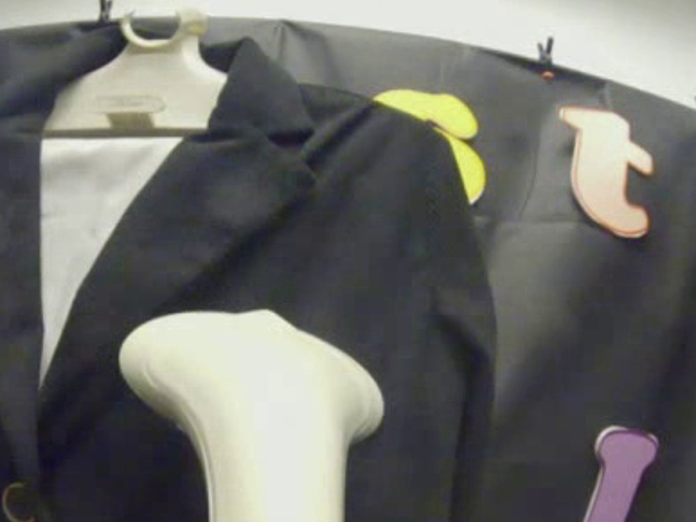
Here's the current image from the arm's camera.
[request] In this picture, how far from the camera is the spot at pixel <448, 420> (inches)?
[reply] About 11.0in.
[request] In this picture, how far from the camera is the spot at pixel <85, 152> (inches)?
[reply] About 12.7in.
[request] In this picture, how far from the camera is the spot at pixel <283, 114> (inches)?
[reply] About 14.0in.
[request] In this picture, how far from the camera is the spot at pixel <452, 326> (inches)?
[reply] About 12.1in.
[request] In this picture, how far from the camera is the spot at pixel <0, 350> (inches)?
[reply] About 9.5in.
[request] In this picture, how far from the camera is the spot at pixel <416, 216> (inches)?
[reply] About 13.5in.
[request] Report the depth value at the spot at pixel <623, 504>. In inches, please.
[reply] About 30.3in.
